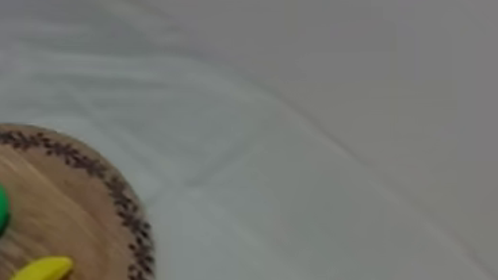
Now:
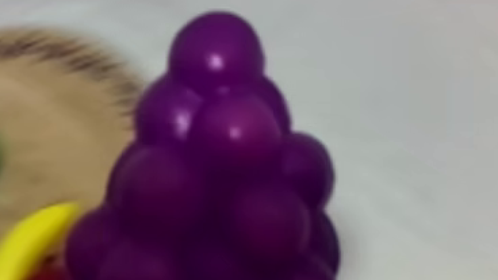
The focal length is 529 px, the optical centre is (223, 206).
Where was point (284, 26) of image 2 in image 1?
[235, 160]
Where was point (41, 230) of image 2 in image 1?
[46, 272]
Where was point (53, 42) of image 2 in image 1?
[59, 143]
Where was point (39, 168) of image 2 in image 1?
[44, 232]
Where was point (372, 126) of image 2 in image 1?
[294, 237]
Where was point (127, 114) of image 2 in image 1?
[117, 204]
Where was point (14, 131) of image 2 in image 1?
[26, 202]
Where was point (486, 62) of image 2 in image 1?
[384, 200]
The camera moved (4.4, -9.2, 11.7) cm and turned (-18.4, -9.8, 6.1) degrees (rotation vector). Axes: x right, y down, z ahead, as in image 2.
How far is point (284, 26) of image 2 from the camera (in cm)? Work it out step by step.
In image 1: (235, 160)
Lens distortion: too large to triangulate
Estimated depth ≈ 41.6 cm
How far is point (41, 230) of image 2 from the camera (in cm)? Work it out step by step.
In image 1: (46, 272)
Lens distortion: too large to triangulate
Estimated depth ≈ 33.7 cm
